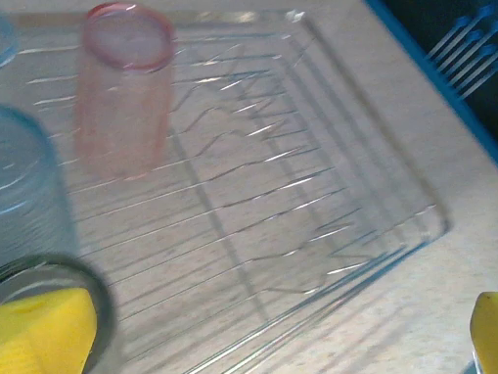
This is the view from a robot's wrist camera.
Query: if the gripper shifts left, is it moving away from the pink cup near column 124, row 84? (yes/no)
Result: no
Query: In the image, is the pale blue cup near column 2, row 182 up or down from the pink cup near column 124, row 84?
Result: down
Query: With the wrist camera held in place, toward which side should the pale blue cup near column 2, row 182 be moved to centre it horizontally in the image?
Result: right
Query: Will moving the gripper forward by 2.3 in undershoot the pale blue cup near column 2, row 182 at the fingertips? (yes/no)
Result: yes
